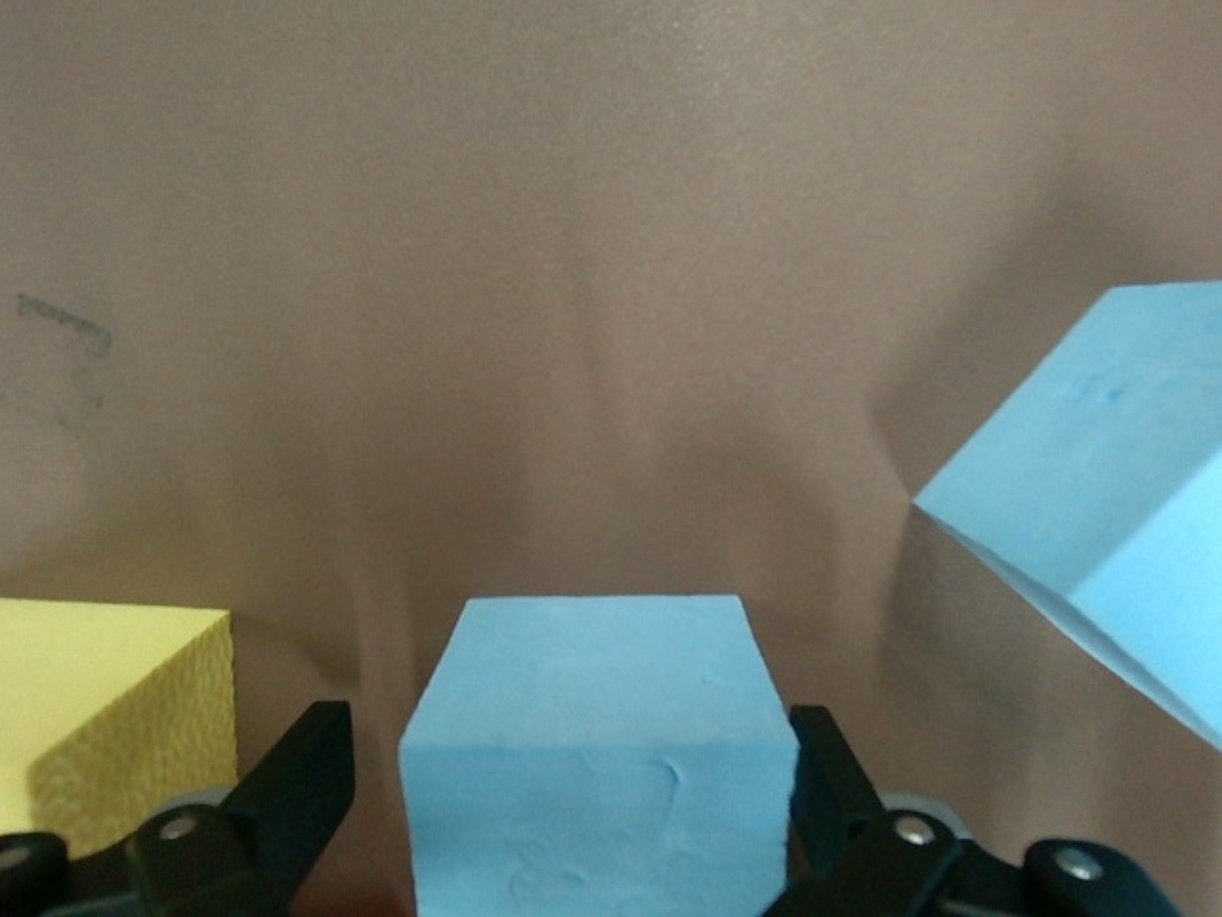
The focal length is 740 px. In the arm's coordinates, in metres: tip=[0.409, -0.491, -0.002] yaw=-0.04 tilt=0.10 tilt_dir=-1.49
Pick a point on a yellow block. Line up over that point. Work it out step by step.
Yellow block: pixel (117, 692)
Spot straight below the gripper: (570, 746)
Error right in the image ≈ -0.079 m
Error up in the image ≈ 0.029 m
Image right, in the arm's axes = (cos(yaw), sin(yaw)) = (cos(-0.04), sin(-0.04)) = (0.999, -0.040)
Image up, in the arm's axes = (-sin(yaw), cos(yaw)) = (0.040, 0.999)
Move = error right × image right + error up × image up = -0.079 × (0.999, -0.040) + 0.029 × (0.040, 0.999) = (-0.078, 0.032) m
Goal = tip + move = (0.409, -0.491) + (-0.078, 0.032) = (0.331, -0.459) m
Length of the move = √((-0.078)² + 0.032²) = 0.084 m
Lined up before moving (within 0.02 m)? 0.084 ≥ 0.02, so no
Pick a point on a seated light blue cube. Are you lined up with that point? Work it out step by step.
Seated light blue cube: pixel (600, 746)
Spot straight below the gripper: (570, 746)
Error right in the image ≈ 0.008 m
Error up in the image ≈ 0.028 m
Image right, in the arm's axes = (cos(yaw), sin(yaw)) = (cos(-0.04), sin(-0.04)) = (0.999, -0.040)
Image up, in the arm's axes = (-sin(yaw), cos(yaw)) = (0.040, 0.999)
Move = error right × image right + error up × image up = 0.008 × (0.999, -0.040) + 0.028 × (0.040, 0.999) = (0.009, 0.028) m
Goal = tip + move = (0.409, -0.491) + (0.009, 0.028) = (0.418, -0.463) m
Length of the move = √(0.009² + 0.028²) = 0.029 m
Lined up (within 0.02 m)? 0.029 ≥ 0.02, so no
